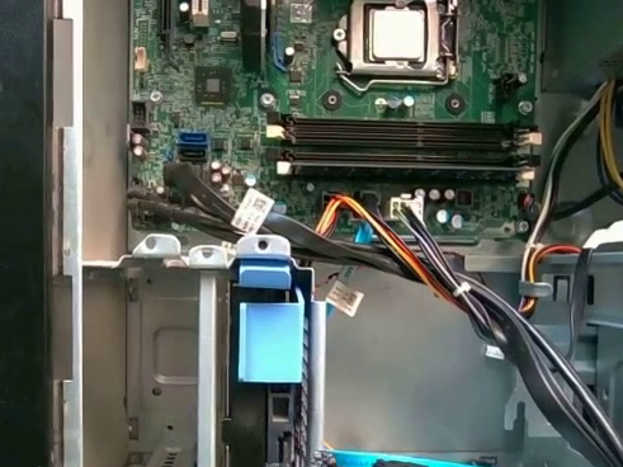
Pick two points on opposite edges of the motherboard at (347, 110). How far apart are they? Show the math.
Physical size ≈ 24.0 cm
Edges: (131, 110), (534, 110)
Size in the image = 534 - 131 = 403 px
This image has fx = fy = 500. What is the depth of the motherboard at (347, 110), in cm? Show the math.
Depth = focal length × physical size / size in the image = 500 × 24.0 / 403 = 29.8 cm
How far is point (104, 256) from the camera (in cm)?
24.8
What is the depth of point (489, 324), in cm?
24.8
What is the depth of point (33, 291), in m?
0.143
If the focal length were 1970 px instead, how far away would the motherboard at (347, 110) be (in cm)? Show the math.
Depth = focal length × physical size / size in the image = 1970 × 24.0 / 403 = 117.3 cm
